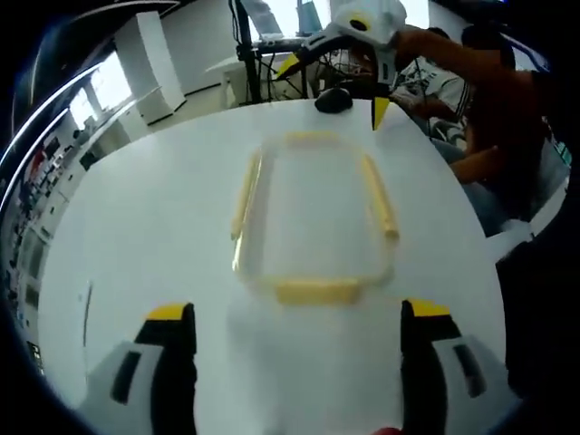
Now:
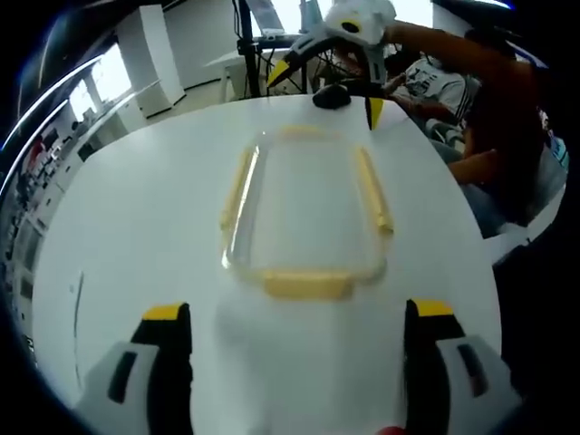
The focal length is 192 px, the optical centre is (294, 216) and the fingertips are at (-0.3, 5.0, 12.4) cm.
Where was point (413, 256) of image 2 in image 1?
[418, 259]
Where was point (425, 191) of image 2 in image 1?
[429, 194]
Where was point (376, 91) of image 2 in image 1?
[383, 91]
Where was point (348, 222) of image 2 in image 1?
[355, 228]
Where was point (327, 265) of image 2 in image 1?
[337, 272]
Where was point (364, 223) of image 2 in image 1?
[371, 229]
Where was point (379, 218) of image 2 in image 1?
[385, 224]
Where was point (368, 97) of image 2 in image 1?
[374, 98]
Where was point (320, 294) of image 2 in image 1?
[329, 299]
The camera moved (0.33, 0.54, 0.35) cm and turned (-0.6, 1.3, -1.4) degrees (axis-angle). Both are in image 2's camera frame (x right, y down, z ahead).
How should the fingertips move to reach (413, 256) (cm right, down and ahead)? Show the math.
In image 1: (418, 259)
Lens distortion: too large to triangulate
Estimated depth: about 15.3 cm
Right of the camera: about 11.3 cm
Down from the camera: about 3.7 cm
Offset = (right, down, depth) - fingertips = (11.3, 3.7, 15.3) - (-0.3, 5.0, 12.4) = (11.6, -1.3, 2.9) cm
Between the fingers? no
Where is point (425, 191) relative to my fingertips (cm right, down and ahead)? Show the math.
In image 1: (429, 194)
Lens distortion: too large to triangulate
Estimated depth: about 19.5 cm
Right of the camera: about 16.2 cm
Down from the camera: about -3.1 cm
Offset = (right, down, depth) - fingertips = (16.2, -3.1, 19.5) - (-0.3, 5.0, 12.4) = (16.5, -8.1, 7.1) cm
Between the fingers? no
